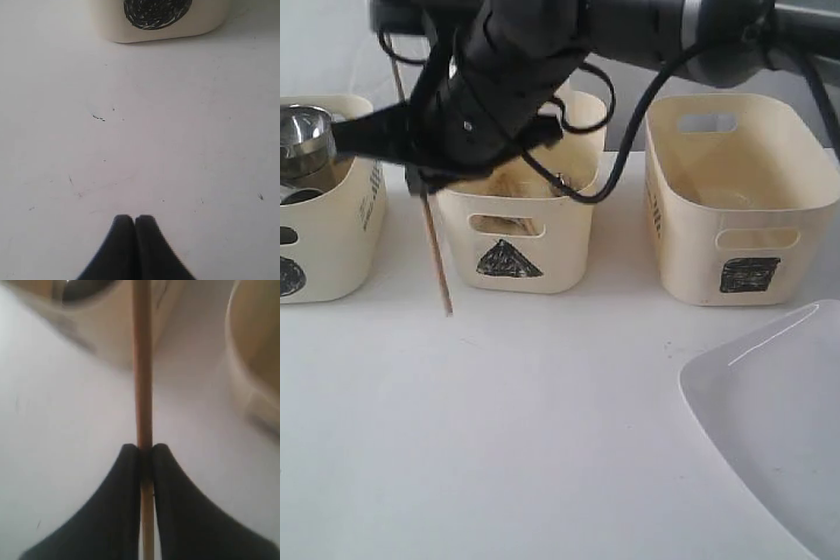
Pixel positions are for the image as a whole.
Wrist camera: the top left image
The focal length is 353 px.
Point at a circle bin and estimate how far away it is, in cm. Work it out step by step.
Location: (159, 19)
Edges: (91, 16), (226, 16)
Apparent span = 226 - 91 = 135 px
Physical span ≈ 13.6 cm
Distance = focal length * physical span / apparent span = 353 * 13.6 / 135 = 35.6 cm
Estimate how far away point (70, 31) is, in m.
0.40
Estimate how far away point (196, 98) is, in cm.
31.1
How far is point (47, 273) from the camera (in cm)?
21.5
